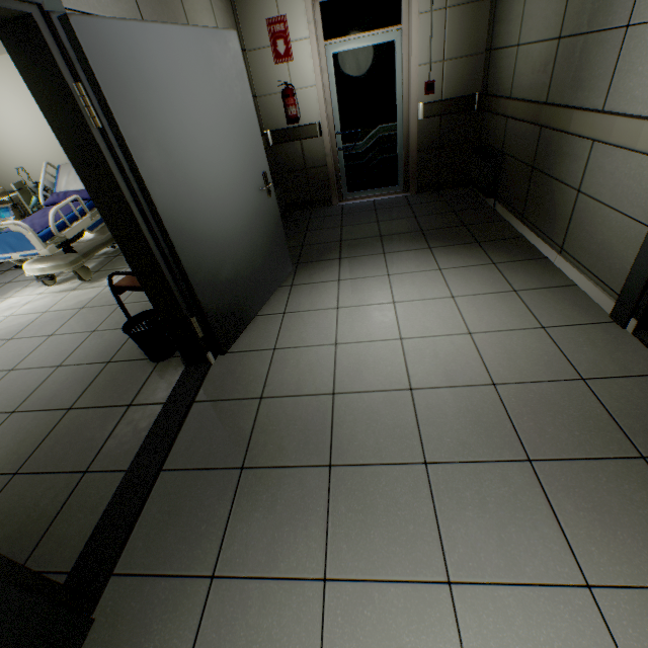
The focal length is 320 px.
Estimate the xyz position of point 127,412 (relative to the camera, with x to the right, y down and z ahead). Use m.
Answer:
(-1.40, 0.63, 2.31)

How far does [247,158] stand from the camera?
2.70 meters

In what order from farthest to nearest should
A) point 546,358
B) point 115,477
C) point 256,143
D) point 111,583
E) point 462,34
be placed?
point 462,34, point 256,143, point 546,358, point 115,477, point 111,583

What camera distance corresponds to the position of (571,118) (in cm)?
251

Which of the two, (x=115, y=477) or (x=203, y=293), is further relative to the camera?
(x=203, y=293)

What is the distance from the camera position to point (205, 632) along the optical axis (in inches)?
50.5

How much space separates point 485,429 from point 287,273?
2436 millimetres

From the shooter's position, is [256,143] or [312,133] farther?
[312,133]

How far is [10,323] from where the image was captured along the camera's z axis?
12.3 ft

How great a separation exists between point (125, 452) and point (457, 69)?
5509mm

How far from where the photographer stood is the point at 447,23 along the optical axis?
3941 millimetres

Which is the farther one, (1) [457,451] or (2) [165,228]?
(2) [165,228]

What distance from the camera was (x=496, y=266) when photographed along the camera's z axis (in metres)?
3.07

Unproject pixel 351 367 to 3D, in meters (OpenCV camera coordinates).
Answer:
(0.20, 0.31, 2.32)

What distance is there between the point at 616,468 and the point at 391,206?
416cm

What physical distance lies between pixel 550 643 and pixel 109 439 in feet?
8.01

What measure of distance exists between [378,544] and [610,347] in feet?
6.30

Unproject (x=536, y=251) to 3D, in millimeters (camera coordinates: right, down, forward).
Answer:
(2078, -709, 3174)

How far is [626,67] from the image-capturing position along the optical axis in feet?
6.64

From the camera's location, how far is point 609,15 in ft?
6.96

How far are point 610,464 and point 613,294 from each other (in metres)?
1.36

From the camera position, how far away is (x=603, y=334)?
2.19 metres

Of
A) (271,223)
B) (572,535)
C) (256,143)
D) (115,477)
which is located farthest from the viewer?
(271,223)
